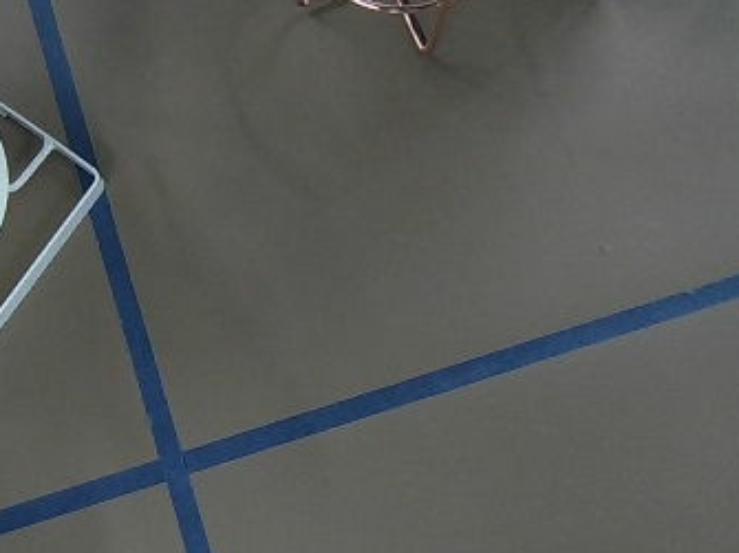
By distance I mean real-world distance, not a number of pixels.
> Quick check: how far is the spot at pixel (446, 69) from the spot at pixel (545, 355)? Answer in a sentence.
The distance from the spot at pixel (446, 69) to the spot at pixel (545, 355) is 13.6 cm.
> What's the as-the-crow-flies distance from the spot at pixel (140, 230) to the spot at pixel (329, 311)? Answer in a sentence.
The straight-line distance between the spot at pixel (140, 230) and the spot at pixel (329, 311) is 9.1 cm.
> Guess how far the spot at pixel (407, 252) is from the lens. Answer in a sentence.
Measured from the camera, the spot at pixel (407, 252) is 45.4 cm away.
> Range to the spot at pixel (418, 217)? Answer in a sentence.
In this image, the depth of the spot at pixel (418, 217) is roughly 45.7 cm.
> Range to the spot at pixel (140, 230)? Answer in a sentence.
The estimated depth of the spot at pixel (140, 230) from the camera is 44.7 cm.
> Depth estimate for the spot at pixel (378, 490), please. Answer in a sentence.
Seen from the camera, the spot at pixel (378, 490) lies at a depth of 43.6 cm.
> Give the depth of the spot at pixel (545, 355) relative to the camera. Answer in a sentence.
Along the camera's viewing axis, the spot at pixel (545, 355) is 45.1 cm out.
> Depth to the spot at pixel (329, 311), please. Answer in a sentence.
The range from the camera to the spot at pixel (329, 311) is 44.7 cm.
